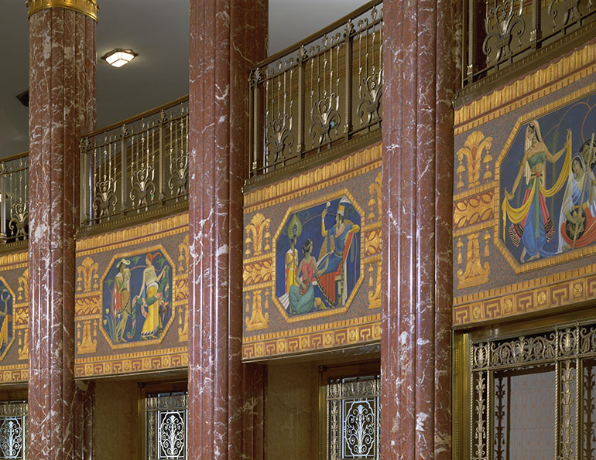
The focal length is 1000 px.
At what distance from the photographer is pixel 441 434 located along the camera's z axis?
241 inches

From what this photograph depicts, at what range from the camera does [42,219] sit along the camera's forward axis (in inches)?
420

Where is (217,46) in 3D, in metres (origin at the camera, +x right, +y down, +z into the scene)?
(-0.71, -1.62, 8.80)

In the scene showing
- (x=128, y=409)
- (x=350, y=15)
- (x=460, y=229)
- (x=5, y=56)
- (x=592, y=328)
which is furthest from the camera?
(x=5, y=56)

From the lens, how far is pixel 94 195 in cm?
1071

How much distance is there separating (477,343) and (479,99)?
1507 millimetres

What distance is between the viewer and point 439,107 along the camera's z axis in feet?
20.9

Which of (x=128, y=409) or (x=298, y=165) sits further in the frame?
(x=128, y=409)

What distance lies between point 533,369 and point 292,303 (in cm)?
267

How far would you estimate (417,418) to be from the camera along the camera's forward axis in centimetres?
616

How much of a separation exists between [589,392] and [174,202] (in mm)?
5135

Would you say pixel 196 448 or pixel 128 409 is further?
pixel 128 409

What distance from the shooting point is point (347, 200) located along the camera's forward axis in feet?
24.4

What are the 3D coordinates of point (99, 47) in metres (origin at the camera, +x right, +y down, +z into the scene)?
(-2.69, -2.48, 13.59)

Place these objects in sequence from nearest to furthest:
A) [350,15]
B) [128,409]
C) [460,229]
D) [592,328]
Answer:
1. [592,328]
2. [460,229]
3. [350,15]
4. [128,409]

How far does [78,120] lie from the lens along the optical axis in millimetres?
10773

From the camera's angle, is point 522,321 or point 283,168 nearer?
point 522,321

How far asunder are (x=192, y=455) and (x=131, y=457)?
2466 mm

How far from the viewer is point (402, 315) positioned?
636 cm

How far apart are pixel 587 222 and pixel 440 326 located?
132 centimetres

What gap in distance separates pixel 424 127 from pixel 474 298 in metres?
1.15

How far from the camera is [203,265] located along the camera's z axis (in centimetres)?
871

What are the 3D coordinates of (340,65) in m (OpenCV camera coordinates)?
(0.52, -2.03, 12.36)
